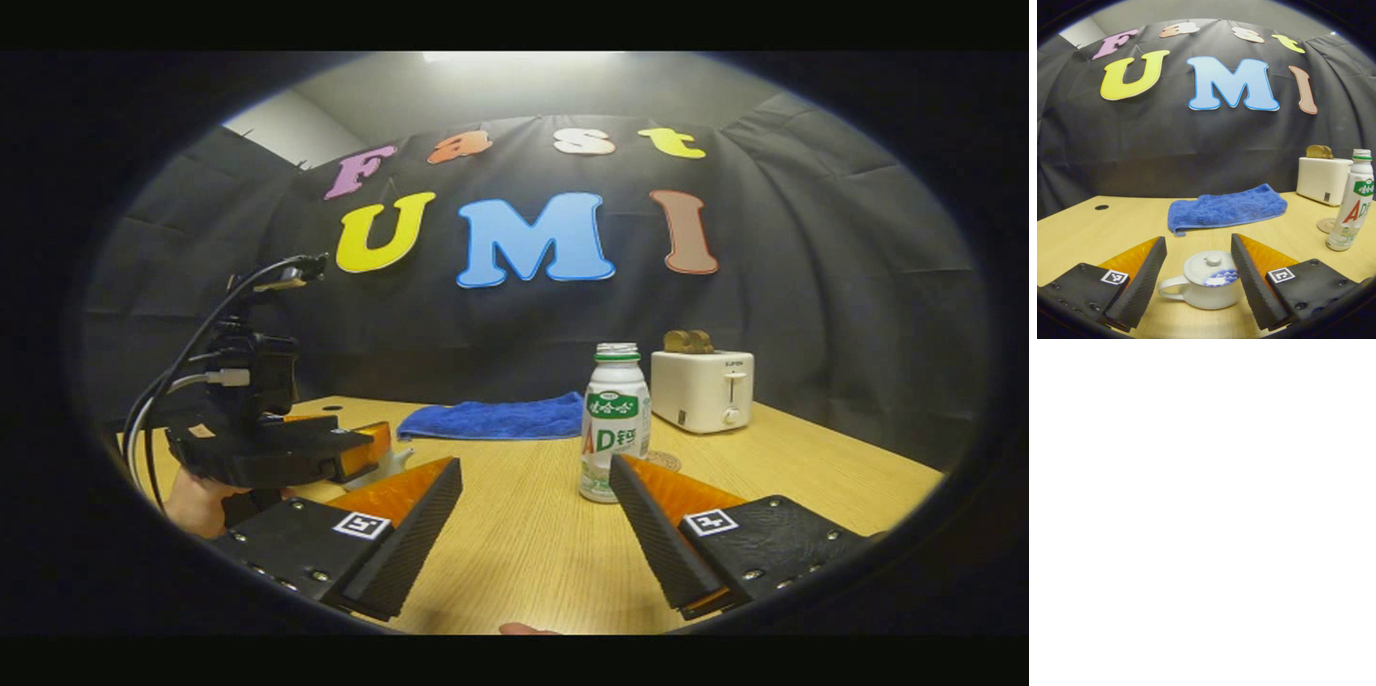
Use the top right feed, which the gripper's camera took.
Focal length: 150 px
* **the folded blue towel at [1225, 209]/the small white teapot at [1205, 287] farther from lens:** the folded blue towel
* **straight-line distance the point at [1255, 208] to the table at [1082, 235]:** 480 mm
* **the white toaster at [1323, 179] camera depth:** 398 mm
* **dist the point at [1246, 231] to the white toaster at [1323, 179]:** 339 mm
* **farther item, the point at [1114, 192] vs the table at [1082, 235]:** the point at [1114, 192]
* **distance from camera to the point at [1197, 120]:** 543 mm
